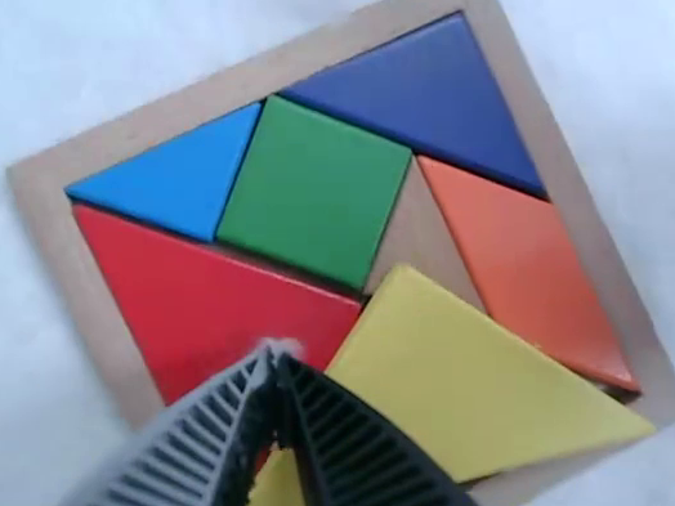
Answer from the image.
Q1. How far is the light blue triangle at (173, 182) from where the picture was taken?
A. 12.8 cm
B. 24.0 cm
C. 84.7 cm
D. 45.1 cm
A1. A. 12.8 cm

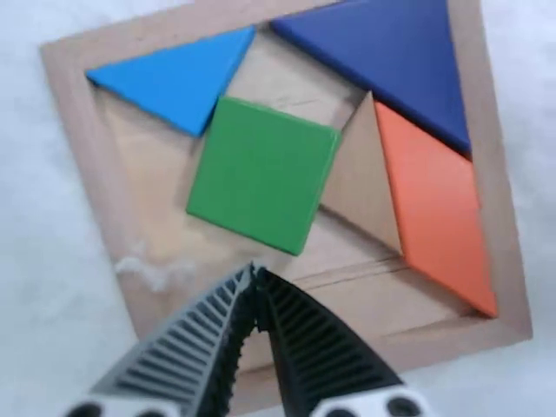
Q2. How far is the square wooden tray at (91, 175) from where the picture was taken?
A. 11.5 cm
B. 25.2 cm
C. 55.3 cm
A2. A. 11.5 cm

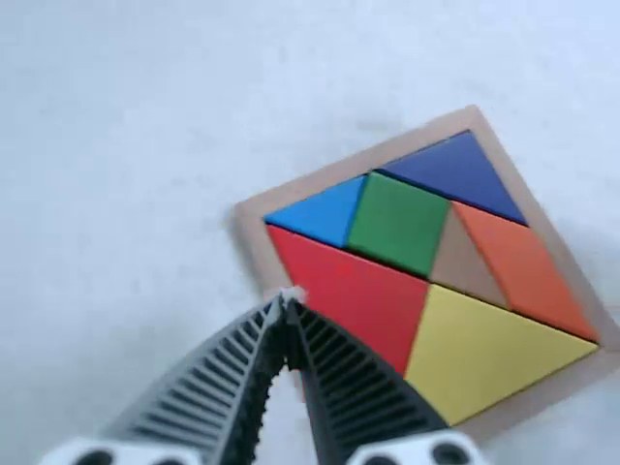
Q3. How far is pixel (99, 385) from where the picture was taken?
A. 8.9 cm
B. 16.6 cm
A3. B. 16.6 cm

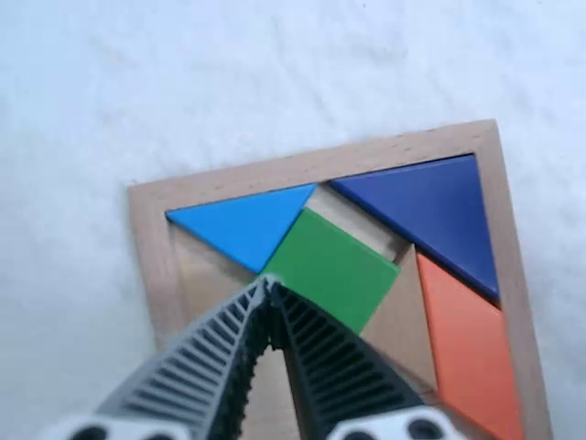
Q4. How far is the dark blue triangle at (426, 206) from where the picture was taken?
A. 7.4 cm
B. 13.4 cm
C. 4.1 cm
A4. B. 13.4 cm

